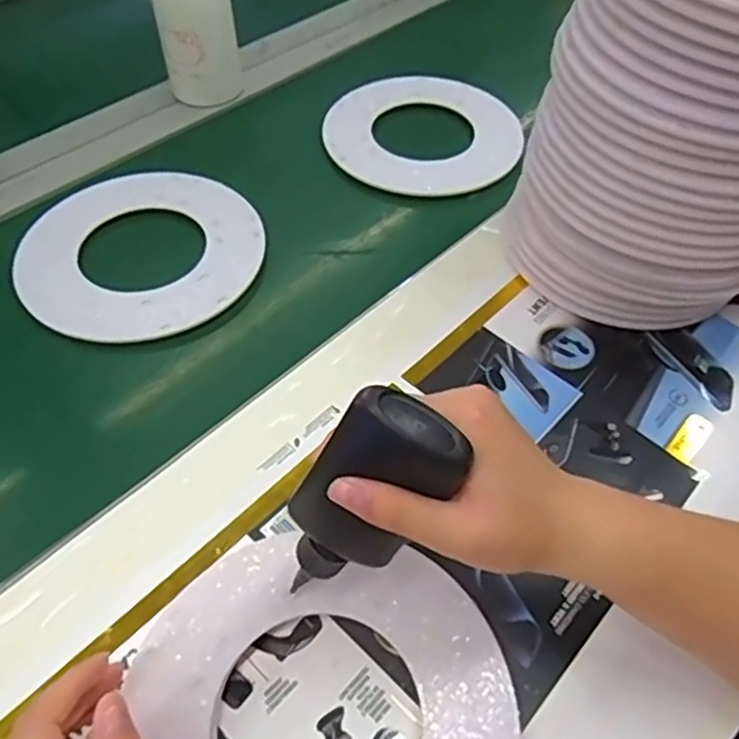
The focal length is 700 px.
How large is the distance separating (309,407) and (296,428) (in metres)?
0.018

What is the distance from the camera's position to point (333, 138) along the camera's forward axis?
0.672 m

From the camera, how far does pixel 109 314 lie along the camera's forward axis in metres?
0.533

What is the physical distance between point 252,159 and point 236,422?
0.284m

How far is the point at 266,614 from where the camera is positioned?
385 mm

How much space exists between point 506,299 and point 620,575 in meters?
0.262

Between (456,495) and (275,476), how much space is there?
17.9 cm

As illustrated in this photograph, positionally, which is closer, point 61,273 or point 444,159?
point 61,273

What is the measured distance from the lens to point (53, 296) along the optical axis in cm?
53.9

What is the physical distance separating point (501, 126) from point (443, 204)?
13.2cm

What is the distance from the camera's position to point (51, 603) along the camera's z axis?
0.404m

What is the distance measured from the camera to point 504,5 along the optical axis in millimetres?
748

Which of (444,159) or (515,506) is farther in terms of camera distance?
(444,159)

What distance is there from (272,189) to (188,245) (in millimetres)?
96

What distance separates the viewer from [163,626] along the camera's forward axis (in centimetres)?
37.3

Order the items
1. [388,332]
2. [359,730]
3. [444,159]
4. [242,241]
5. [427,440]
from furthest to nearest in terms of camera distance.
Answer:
1. [444,159]
2. [242,241]
3. [388,332]
4. [359,730]
5. [427,440]

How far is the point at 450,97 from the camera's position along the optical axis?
28.44 inches

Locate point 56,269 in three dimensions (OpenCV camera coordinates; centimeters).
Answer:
(-24.7, -8.0, 55.5)

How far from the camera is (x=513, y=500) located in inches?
11.84

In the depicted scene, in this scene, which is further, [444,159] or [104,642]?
[444,159]

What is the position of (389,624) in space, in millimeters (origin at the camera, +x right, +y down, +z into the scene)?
(11, 137, 381)

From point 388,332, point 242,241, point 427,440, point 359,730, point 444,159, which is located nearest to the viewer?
point 427,440

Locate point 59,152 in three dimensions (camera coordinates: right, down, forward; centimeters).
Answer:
(-28.9, -20.2, 65.0)
